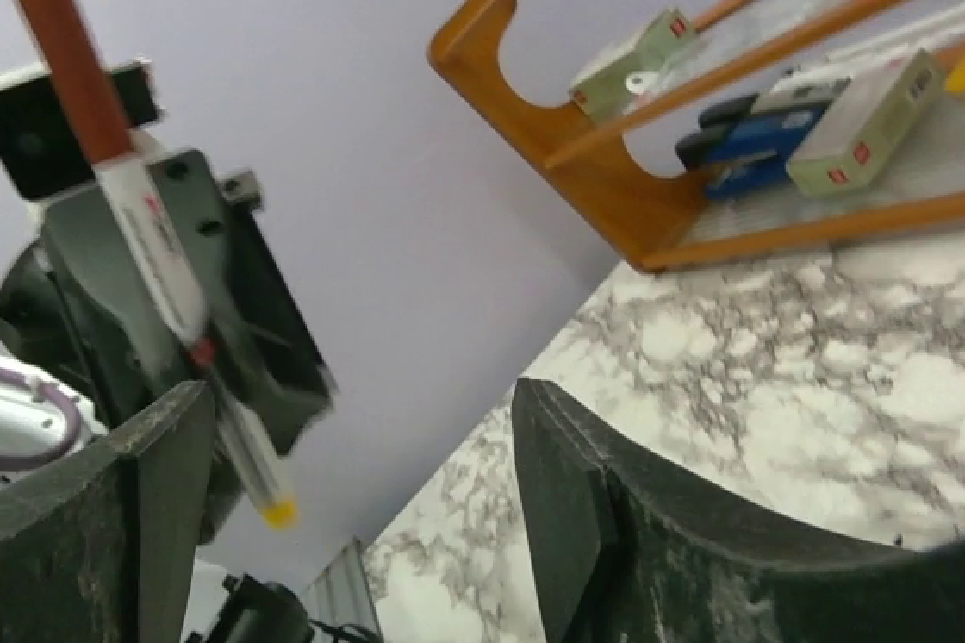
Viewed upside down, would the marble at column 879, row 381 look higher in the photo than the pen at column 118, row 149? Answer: Yes
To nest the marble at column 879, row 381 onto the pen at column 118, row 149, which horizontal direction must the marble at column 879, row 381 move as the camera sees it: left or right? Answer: Left
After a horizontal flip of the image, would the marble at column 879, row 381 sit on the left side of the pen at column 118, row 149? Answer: Yes
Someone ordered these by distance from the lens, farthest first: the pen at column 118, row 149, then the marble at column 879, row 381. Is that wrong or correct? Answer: Wrong
